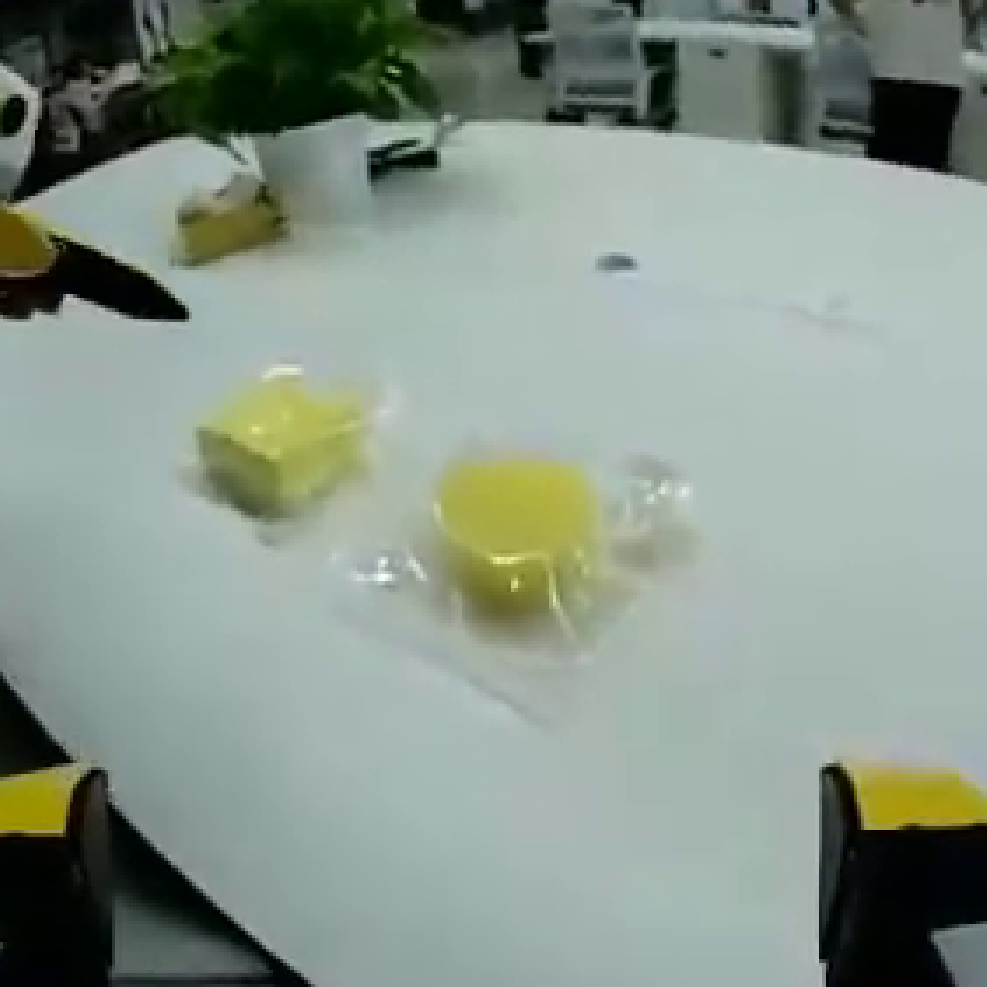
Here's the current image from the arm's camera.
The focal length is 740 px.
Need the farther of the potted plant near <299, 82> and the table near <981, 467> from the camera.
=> the potted plant
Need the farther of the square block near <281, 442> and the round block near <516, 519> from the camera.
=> the square block
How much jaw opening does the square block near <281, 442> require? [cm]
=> 10.4 cm
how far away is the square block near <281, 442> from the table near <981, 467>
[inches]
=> 16.7 in
